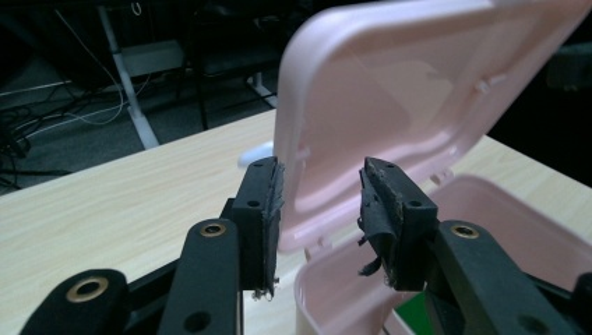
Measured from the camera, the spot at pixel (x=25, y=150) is 1.45m away.
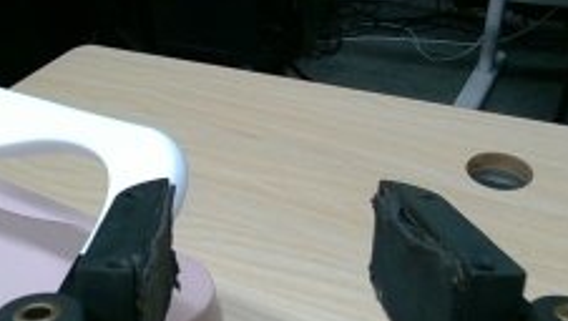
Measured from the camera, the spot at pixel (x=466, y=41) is 2.01m away.
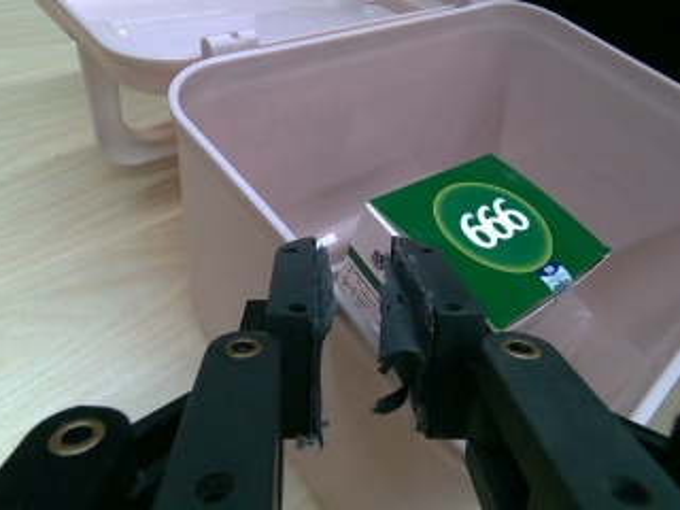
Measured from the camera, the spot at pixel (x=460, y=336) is 0.08m away.
